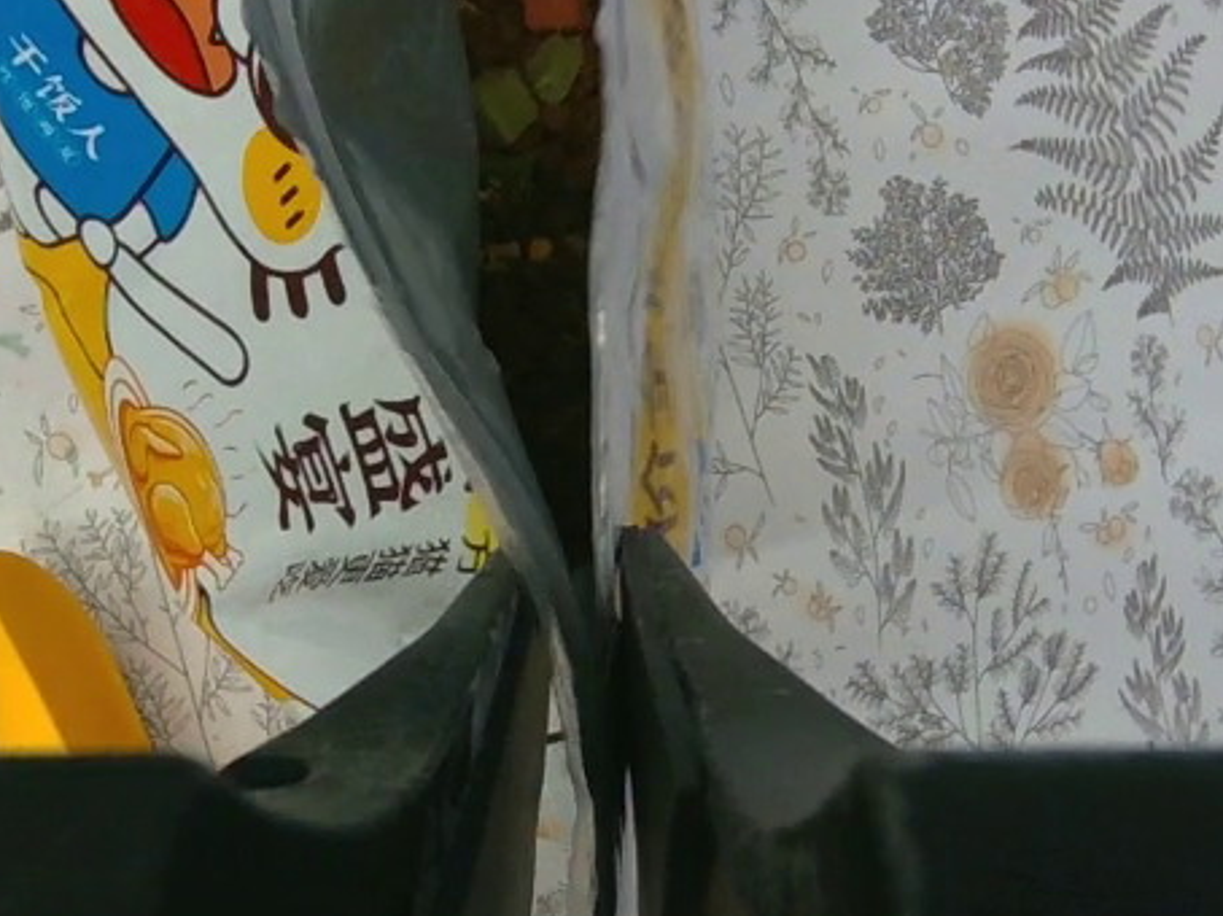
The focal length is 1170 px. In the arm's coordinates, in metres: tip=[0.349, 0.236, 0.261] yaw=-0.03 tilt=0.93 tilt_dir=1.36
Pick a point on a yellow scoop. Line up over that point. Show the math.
Yellow scoop: pixel (60, 704)
Going straight down, the gripper lands at: (424, 486)
Offset right in the image ~ -0.105 m
Offset up in the image ~ -0.057 m
Image right, in the arm's axes = (cos(yaw), sin(yaw)) = (cos(-0.03), sin(-0.03)) = (1.000, -0.030)
Image up, in the arm's axes = (-sin(yaw), cos(yaw)) = (0.030, 1.000)
Move = offset right * image right + offset up * image up = -0.105 * (1.000, -0.030) + (-0.057) * (0.030, 1.000) = (-0.107, -0.054) m
New position = tip + move = (0.349, 0.236) + (-0.107, -0.054) = (0.242, 0.182) m
Length of the move = sqrt((-0.107)**2 + (-0.054)**2) = 0.120 m
Lined up already (within 0.02 m)? 0.120 >= 0.02, so no
